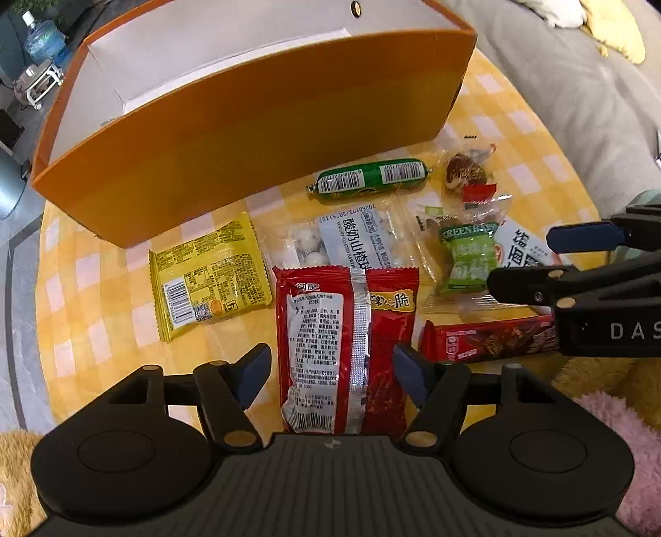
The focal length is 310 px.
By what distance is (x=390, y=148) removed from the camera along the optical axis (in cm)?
23.4

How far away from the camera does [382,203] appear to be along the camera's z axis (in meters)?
0.213

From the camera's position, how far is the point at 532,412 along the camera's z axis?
6.1 centimetres

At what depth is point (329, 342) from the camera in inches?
6.44

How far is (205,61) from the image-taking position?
0.269 metres

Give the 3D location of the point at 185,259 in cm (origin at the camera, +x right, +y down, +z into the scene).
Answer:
(-10.2, -1.2, 19.9)

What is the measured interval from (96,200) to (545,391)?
241mm

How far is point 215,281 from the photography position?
195mm

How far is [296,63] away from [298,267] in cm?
12.5

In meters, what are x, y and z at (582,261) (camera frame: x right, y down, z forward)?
(0.224, -0.013, 0.208)

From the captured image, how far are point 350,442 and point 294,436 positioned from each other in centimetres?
1.2

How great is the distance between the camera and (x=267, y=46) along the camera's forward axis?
0.282m

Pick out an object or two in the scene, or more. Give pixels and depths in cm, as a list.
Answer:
- orange box [256, 136]: 17.0 cm
- yellow pack [209, 275]: 19.6 cm
- green sausage [370, 180]: 21.0 cm
- red bar [492, 341]: 17.9 cm

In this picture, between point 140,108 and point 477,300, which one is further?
point 477,300

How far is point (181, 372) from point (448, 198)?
0.762 feet

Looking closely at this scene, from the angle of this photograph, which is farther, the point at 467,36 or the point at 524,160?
the point at 524,160

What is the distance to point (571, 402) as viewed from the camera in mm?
60

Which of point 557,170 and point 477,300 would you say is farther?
point 557,170
